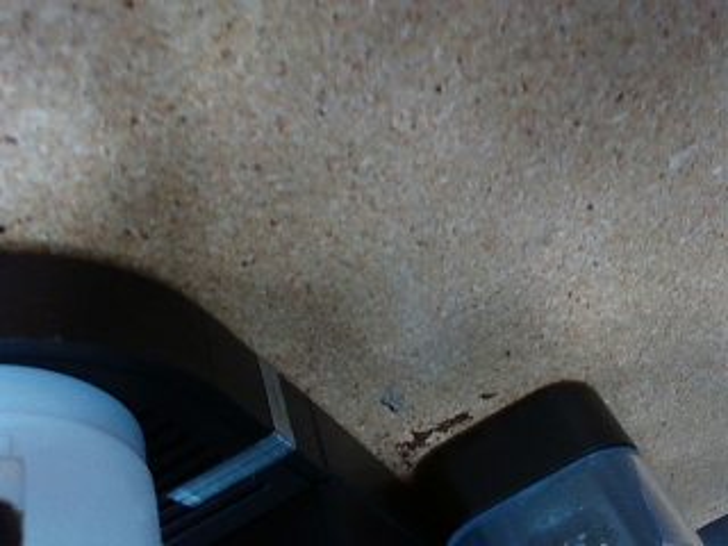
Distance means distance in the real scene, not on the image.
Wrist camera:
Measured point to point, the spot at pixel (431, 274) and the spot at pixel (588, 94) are 6 centimetres apart.
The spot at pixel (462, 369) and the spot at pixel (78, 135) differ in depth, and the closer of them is the spot at pixel (78, 135).
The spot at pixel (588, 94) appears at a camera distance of 17 centimetres.
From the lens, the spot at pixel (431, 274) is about 20 centimetres away.
